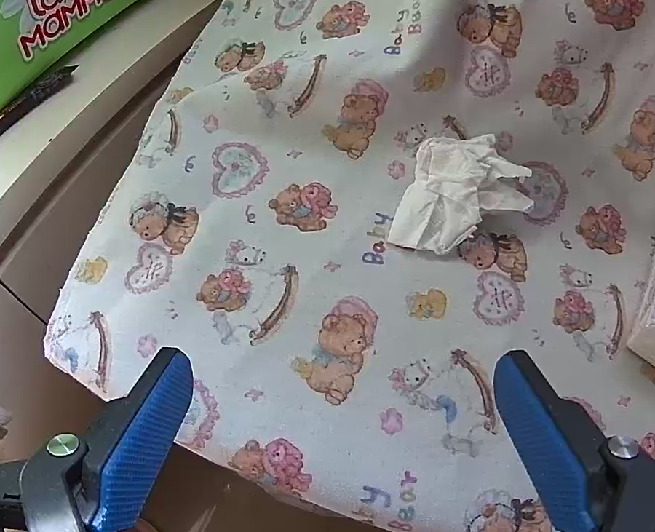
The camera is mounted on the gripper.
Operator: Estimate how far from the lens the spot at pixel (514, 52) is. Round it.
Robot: 20 cm
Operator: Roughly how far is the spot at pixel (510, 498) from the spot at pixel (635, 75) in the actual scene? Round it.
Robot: 22 cm
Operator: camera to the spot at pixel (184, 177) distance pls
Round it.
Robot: 23 cm
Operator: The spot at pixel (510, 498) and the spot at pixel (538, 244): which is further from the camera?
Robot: the spot at pixel (538, 244)
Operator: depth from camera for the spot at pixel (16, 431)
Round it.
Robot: 27 cm
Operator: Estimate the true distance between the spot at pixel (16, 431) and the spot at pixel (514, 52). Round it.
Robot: 42 cm
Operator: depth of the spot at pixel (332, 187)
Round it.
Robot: 23 cm
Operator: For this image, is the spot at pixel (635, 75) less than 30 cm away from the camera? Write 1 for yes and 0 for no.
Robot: 1
